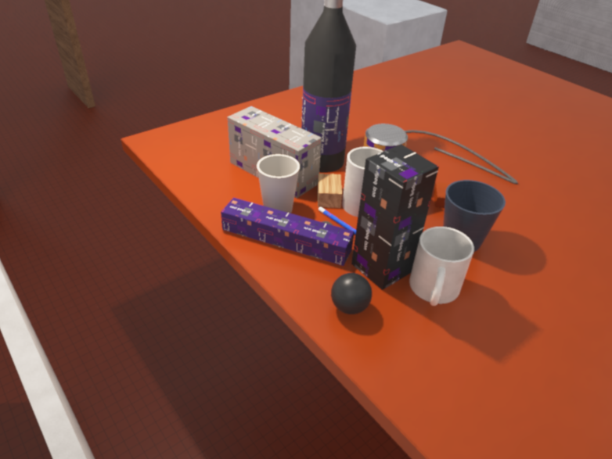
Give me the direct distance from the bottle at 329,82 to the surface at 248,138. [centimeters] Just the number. 17.5
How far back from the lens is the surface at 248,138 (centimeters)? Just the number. 90.9
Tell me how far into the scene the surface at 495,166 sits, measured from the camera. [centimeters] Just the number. 100.3
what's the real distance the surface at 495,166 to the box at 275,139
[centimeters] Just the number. 45.5
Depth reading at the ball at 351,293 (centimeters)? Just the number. 66.4
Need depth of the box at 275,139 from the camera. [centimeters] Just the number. 86.4
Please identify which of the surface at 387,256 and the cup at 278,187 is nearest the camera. surface at 387,256
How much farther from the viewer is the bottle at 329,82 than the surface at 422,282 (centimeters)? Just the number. 13.9
